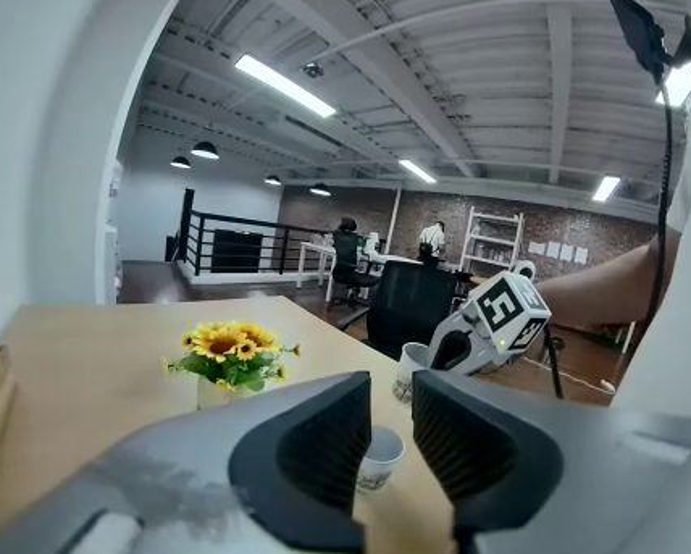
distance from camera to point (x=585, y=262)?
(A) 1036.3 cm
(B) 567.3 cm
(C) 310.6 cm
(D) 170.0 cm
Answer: C
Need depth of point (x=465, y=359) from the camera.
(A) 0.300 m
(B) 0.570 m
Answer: A
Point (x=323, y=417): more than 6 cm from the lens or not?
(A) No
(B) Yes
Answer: B
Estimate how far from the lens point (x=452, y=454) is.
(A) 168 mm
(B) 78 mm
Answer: B
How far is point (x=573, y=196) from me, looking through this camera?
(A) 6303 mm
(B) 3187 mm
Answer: B
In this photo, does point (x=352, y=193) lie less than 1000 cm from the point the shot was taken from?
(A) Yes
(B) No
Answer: A
